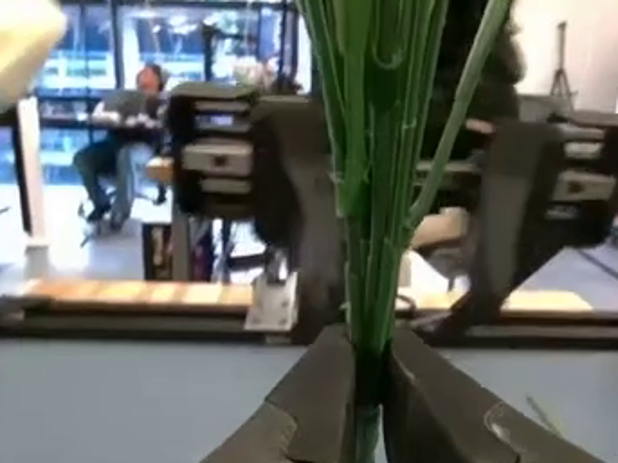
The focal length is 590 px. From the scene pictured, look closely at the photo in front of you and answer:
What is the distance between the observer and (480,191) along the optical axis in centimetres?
21.8

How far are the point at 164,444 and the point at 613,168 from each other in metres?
0.38

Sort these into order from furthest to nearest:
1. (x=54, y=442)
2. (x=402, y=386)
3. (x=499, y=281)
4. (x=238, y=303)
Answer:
(x=238, y=303) → (x=54, y=442) → (x=499, y=281) → (x=402, y=386)

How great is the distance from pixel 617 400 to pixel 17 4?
568 mm

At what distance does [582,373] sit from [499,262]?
448 millimetres

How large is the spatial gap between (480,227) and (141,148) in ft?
12.13

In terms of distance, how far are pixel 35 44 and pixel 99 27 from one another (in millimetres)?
3911

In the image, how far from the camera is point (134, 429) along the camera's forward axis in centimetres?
47.3

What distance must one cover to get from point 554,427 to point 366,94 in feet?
1.59

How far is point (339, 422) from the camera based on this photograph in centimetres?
6.8

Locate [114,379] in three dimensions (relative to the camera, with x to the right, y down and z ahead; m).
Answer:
(-0.186, 0.142, 0.554)

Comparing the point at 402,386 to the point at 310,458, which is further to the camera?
the point at 402,386

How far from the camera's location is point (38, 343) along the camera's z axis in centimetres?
62.0

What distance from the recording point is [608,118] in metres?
0.22

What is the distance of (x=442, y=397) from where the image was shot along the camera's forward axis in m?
0.07

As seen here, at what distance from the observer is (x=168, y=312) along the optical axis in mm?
683

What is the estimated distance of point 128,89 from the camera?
12.203 ft

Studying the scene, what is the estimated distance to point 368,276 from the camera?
0.10 meters

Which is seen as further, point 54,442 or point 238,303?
point 238,303

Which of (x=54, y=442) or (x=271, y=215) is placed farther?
(x=54, y=442)

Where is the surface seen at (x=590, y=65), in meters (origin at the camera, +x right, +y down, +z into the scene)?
(1.997, -1.175, 4.161)

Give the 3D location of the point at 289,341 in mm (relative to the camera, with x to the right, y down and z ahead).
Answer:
(-22, 120, 633)

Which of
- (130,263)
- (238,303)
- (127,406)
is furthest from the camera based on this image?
(130,263)
